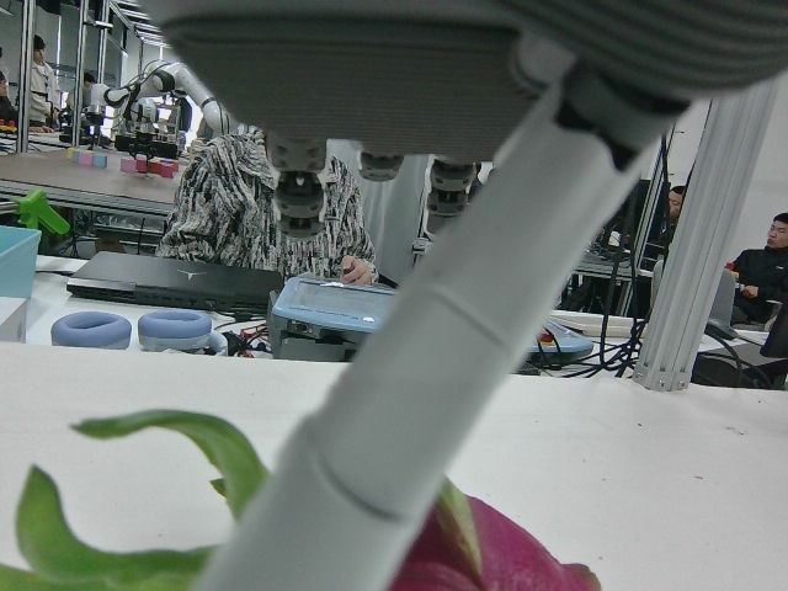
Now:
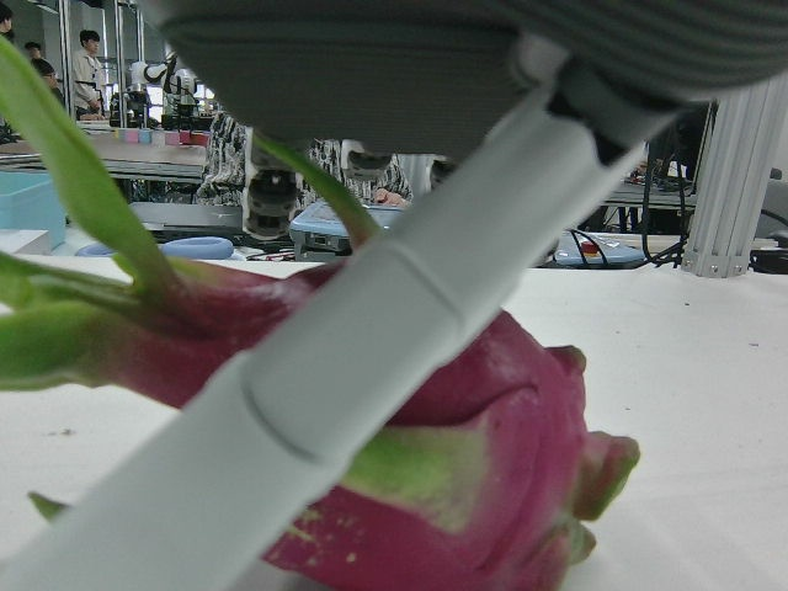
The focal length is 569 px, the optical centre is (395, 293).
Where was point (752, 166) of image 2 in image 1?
[698, 297]
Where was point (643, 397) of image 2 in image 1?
[613, 543]
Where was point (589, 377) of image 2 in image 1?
[565, 518]
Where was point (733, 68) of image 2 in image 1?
on the gripper
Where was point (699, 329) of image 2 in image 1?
[653, 457]
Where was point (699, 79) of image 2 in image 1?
on the gripper
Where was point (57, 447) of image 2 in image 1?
out of view
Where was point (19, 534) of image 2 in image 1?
out of view
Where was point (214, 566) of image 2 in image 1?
out of view
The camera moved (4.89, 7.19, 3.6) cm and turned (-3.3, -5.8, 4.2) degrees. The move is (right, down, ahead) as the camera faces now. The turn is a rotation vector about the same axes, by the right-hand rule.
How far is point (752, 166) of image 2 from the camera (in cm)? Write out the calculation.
In image 1: (698, 297)
Lens distortion: small
Without the rotation = (698, 297) rotated by (3.3, 5.8, -4.2) degrees = (775, 238)
Parallax in y = 238 − 166 = 72 px
Pixels from centre = 238 − 293 = -55 px
Depth = (focal length × move down − pixels from centre × move ahead) ÷ parallax = (569 × 7.19 − (-55) × 3.6) ÷ 72 = (4091.11 − (-198)) ÷ 72 = 4289.11 ÷ 72 = 59.6 cm
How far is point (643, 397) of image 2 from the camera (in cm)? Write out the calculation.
In image 1: (613, 543)
Lens distortion: small
Without the rotation = (613, 543) rotated by (3.3, 5.8, -4.2) degrees = (693, 496)
Parallax in y = 496 − 397 = 99 px
Pixels from centre = 496 − 293 = 203 px
Depth = (focal length × move down − pixels from centre × move ahead) ÷ parallax = (569 × 7.19 − 203 × 3.6) ÷ 99 = (4091.11 − 730.8) ÷ 99 = 3360.31 ÷ 99 = 33.9 cm
